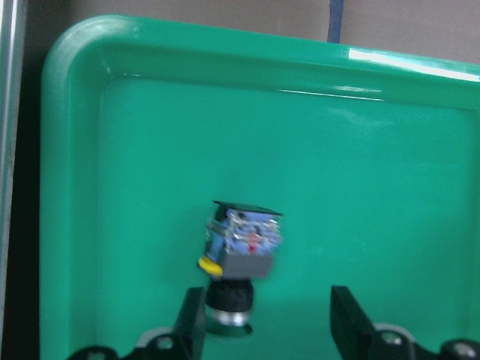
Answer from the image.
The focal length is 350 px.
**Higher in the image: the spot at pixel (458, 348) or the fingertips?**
the fingertips

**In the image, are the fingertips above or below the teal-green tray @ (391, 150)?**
below

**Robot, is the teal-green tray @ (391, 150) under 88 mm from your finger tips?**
no

